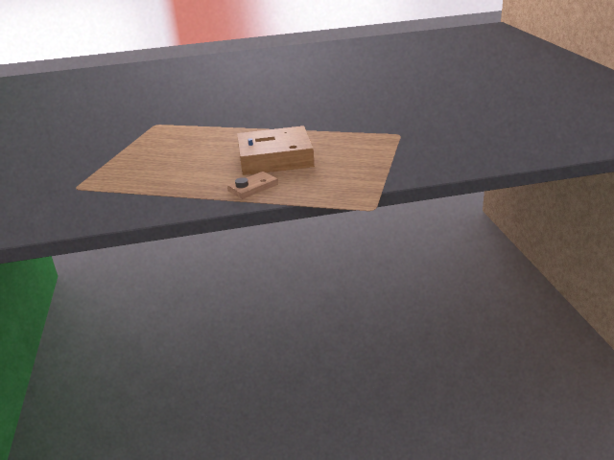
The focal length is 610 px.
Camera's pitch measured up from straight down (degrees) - 59 degrees
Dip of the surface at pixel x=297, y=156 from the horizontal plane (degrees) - 90 degrees
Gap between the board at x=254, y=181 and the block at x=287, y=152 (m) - 0.018 m
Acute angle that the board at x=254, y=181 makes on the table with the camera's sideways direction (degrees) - 39 degrees
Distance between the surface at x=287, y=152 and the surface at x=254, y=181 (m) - 0.096 m
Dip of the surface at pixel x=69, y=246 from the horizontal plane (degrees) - 90 degrees
